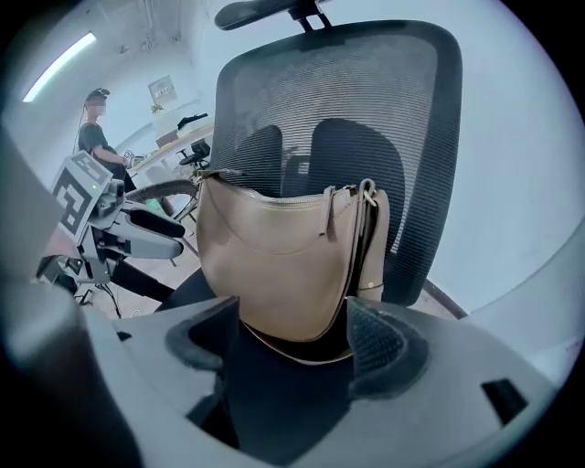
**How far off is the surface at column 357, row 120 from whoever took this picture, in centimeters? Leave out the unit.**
14.3

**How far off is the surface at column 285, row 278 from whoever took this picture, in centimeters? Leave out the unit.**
16.2

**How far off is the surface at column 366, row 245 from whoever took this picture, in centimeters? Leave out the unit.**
12.9

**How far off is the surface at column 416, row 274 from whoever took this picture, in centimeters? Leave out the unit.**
14.9

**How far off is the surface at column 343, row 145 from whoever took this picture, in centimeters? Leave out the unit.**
15.9

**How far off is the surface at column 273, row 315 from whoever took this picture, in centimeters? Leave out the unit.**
17.8

